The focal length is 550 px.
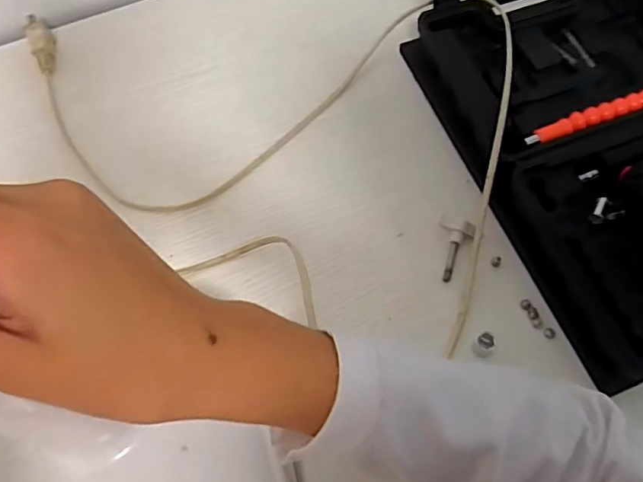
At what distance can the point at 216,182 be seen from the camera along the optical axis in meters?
0.45

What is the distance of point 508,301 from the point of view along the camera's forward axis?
39.1cm

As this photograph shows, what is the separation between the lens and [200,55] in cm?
51.6

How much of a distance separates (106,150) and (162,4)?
18.5cm

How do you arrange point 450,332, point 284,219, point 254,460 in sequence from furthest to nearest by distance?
point 284,219
point 450,332
point 254,460

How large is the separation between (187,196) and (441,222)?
20.3cm

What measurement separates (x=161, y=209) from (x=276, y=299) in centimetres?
12.3

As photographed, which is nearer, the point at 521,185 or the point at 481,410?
the point at 481,410

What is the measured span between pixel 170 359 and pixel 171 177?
296 millimetres

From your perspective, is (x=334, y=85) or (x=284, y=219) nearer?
(x=284, y=219)

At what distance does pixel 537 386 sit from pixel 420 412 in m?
0.07

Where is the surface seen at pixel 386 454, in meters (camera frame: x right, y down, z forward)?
(0.027, 0.088, 0.227)

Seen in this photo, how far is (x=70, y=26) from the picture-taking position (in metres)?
0.54

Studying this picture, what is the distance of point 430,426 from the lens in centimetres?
22.1

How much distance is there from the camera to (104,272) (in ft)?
0.56

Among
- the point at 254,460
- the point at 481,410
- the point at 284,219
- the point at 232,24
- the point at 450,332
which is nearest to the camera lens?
the point at 481,410

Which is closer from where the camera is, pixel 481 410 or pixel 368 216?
pixel 481 410

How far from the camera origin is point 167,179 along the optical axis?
1.490 ft

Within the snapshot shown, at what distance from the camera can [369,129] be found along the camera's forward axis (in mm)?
465

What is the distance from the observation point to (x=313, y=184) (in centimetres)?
43.9

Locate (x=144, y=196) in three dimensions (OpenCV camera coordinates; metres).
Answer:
(-0.141, -0.036, 0.446)

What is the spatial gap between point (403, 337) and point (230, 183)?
0.611ft

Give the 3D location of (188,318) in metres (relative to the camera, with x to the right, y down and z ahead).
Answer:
(-0.046, 0.027, 0.192)
